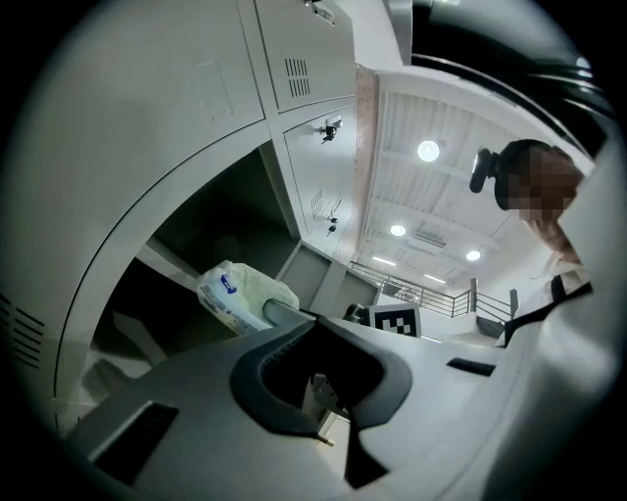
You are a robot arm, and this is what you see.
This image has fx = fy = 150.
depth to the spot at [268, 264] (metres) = 0.354
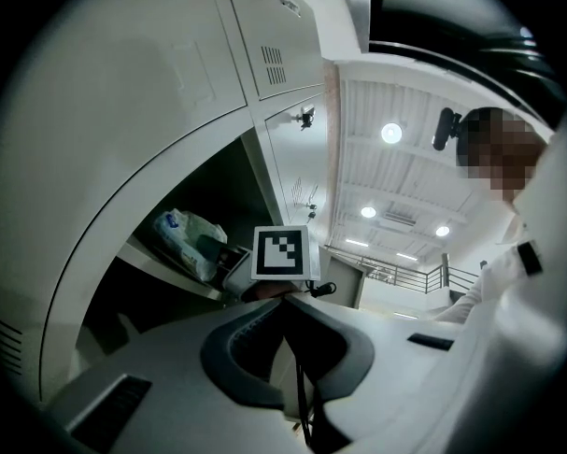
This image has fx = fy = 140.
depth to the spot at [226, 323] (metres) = 0.062
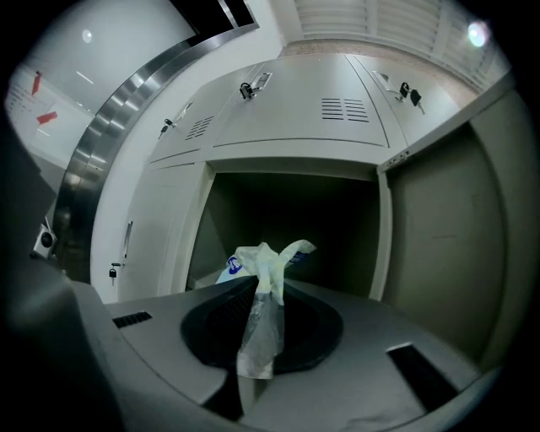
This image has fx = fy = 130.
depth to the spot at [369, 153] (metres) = 0.115
